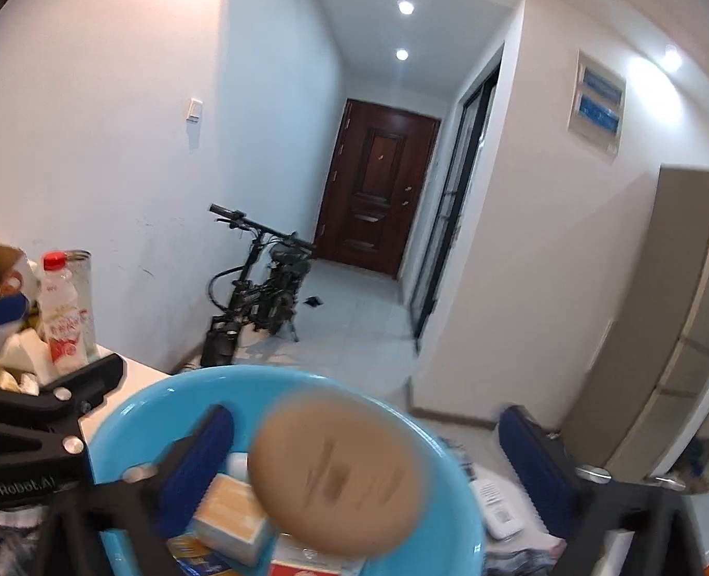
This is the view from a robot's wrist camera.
[request] How far from the camera would you say the glossy light-blue plastic basin seen at x=124, y=421 is? (Unit: centimetres) A rough figure will do.
[reply] 19 cm
[request] For this image, determine the depth of the orange-topped white box seen at x=232, y=517. (Unit: centimetres) A rough figure will do.
[reply] 19 cm
[request] Please report the distance between the lens and the surface at x=108, y=227. (Unit: centimetres) A rough figure will do.
[reply] 80 cm
[request] Is the surface at x=610, y=149 located more distant from the camera compared to the surface at x=256, y=541?
[reply] yes
[request] How distant is the glossy light-blue plastic basin seen at x=124, y=421 from the orange-topped white box seen at x=232, y=517? (Unit: centimetres) A rough figure will do.
[reply] 12 cm
[request] Which is farther from the spot the photo was taken from, the surface at x=334, y=302 or the surface at x=439, y=335?
[reply] the surface at x=334, y=302
[request] Distance between the surface at x=141, y=102 and the surface at x=439, y=335 please
(Unit: centimetres) A rough figure will do.
[reply] 157 cm
[request] What's the camera's distance to the surface at x=141, y=102? (Unit: centimetres) A rough figure will do.
[reply] 74 cm
